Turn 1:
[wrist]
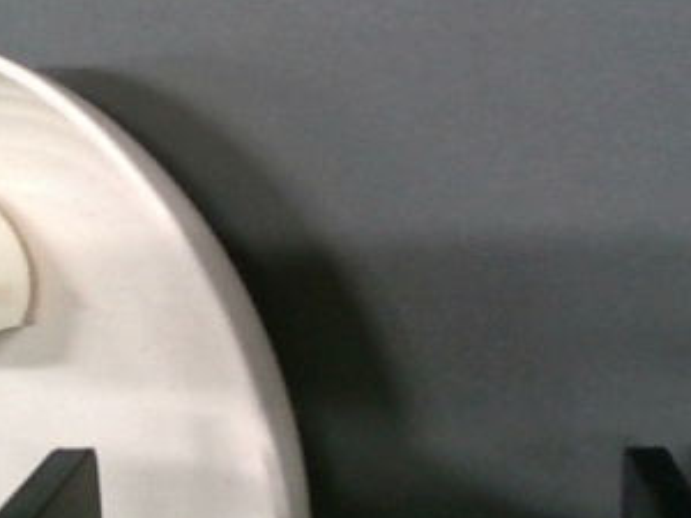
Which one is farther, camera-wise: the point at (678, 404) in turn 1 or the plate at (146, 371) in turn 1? Farther: the plate at (146, 371) in turn 1
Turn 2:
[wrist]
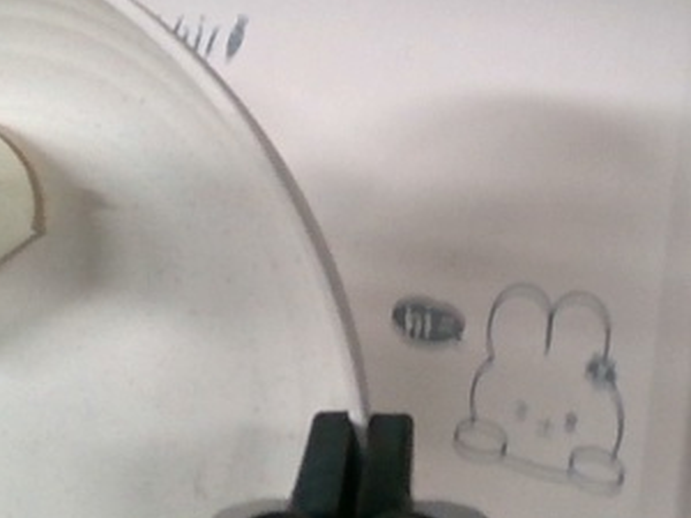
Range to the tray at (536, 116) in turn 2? Close to 28.3 centimetres.
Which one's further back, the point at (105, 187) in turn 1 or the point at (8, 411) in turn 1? The point at (8, 411) in turn 1 is more distant.
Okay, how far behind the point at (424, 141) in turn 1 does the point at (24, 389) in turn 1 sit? Depth difference is 6.7 centimetres.
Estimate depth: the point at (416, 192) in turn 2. I'd estimate 30.7 centimetres.
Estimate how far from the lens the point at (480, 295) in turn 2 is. 30.1 centimetres from the camera.
